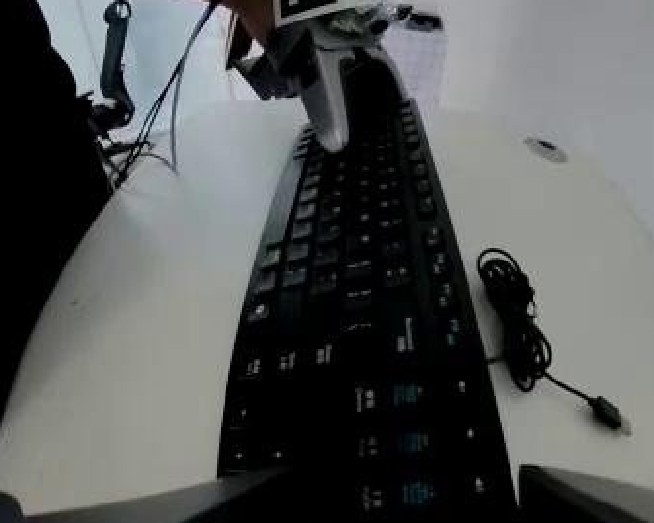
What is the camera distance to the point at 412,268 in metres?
0.12

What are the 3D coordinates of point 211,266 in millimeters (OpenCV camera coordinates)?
(-79, 2, 208)

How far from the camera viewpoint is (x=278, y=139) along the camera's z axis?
0.34 m

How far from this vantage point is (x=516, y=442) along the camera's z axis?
0.339 ft

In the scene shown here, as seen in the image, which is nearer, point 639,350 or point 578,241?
point 639,350

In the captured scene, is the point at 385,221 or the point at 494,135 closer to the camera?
the point at 385,221

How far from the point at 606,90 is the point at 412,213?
475 millimetres

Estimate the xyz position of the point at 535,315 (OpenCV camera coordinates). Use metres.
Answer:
(0.131, 0.030, 0.153)

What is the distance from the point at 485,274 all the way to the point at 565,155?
1.028 feet

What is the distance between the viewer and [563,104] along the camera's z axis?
42.5 cm

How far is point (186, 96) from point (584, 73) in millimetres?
2512

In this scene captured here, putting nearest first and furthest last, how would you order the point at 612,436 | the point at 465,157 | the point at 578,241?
the point at 612,436 < the point at 578,241 < the point at 465,157

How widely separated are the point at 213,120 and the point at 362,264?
0.38m

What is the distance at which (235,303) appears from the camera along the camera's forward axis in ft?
0.58

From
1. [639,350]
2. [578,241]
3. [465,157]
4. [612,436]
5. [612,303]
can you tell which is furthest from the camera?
[465,157]

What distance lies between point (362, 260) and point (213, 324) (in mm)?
98

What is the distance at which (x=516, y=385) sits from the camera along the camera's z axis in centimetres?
12.4

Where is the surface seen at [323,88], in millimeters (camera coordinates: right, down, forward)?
(-8, -129, 220)

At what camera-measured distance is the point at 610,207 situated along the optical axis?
24.0 centimetres

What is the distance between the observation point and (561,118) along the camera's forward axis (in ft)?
1.43

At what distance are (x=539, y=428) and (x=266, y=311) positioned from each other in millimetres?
149

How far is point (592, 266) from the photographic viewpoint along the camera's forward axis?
180 millimetres

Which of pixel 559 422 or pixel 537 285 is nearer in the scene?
pixel 559 422
